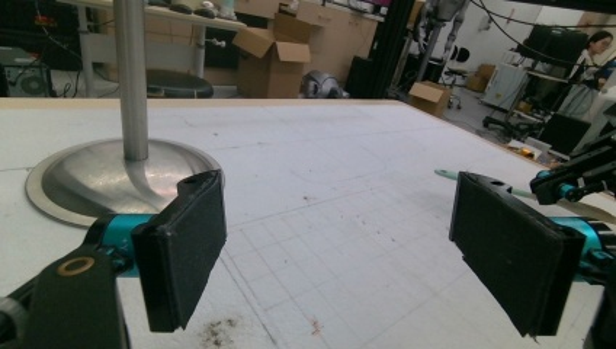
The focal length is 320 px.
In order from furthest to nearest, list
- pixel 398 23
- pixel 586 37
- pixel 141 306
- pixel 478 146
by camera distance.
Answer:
pixel 586 37 > pixel 398 23 > pixel 478 146 > pixel 141 306

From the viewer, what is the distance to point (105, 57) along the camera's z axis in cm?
174.8

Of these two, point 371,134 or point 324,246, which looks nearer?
point 324,246

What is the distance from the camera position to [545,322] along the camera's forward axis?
0.214 feet

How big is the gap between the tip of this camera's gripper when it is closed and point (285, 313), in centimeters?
11.2

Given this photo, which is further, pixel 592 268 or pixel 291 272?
pixel 291 272

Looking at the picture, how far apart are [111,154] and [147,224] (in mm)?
259

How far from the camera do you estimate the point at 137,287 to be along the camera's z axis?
185 mm

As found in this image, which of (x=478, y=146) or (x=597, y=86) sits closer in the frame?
(x=478, y=146)

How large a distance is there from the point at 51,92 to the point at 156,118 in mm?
1409

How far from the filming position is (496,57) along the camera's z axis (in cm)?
448.4

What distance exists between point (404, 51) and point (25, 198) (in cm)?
379.1

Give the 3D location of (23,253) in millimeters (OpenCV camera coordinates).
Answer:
(-172, 48, 189)

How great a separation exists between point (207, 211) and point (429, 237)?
25.9 cm

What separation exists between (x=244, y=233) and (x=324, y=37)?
9.769 feet

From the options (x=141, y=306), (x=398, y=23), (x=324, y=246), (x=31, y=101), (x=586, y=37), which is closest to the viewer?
(x=141, y=306)

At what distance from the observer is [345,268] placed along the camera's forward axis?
0.774 feet

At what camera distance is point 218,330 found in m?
0.173

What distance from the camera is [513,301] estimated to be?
0.072m

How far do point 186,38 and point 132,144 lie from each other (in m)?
2.049

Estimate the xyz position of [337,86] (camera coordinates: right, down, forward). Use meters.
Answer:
(0.248, -0.733, 2.645)

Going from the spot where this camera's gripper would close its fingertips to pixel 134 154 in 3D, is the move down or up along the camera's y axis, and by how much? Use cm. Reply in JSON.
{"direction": "up", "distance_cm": 2.4}

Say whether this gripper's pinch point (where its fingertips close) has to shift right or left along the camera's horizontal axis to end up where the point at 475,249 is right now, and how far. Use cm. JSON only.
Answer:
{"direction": "right", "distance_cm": 3.7}

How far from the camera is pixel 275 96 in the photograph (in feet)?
7.692

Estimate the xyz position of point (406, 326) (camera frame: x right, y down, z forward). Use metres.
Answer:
(0.063, 0.098, 0.202)

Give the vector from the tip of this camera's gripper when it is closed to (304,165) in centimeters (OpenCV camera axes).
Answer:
(-1.4, -1.8, 25.6)

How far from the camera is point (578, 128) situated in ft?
8.915
